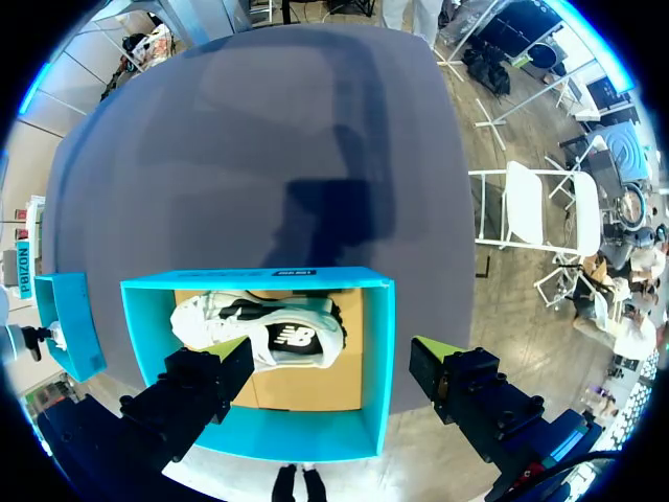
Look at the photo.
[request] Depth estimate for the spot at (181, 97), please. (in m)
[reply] 0.33m
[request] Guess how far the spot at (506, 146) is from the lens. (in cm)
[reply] 120cm
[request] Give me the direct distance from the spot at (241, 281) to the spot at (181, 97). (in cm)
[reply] 49cm
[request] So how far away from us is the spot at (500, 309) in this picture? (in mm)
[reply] 1240mm
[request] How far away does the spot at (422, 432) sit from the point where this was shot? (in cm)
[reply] 123cm
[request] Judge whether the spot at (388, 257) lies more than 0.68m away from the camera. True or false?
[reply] False
